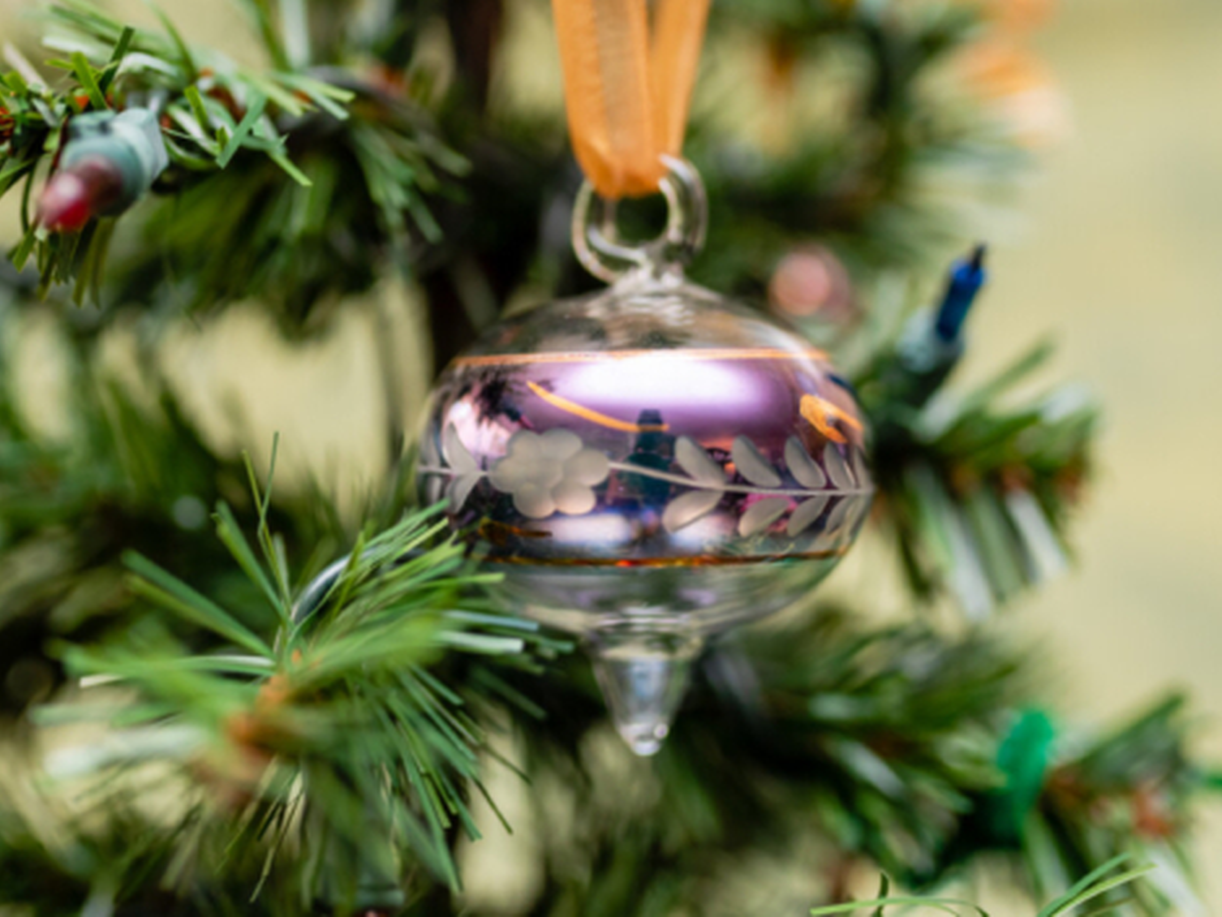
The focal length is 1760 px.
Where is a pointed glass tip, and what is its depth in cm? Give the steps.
Position in the image: (644, 683)
Endpoints: (642, 756), (647, 636)
Apparent span = √((647 - 642)² + (756 - 636)²) = 120 px
Actual span ≈ 1.6 cm
Distance from the camera = focal length × actual span / apparent span = 1760 × 1.6 / 120 = 23.5 cm
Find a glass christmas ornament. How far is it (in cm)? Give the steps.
Position in the image: (650, 459)
Endpoints: (587, 188), (655, 751)
Apparent span = √((655 - 587)² + (751 - 188)²) = 567 px
Actual span ≈ 6.8 cm
Distance from the camera = focal length × actual span / apparent span = 1760 × 6.8 / 567 = 21.1 cm
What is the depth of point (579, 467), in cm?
20.7
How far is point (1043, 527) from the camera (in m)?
0.282
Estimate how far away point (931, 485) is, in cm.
28.7
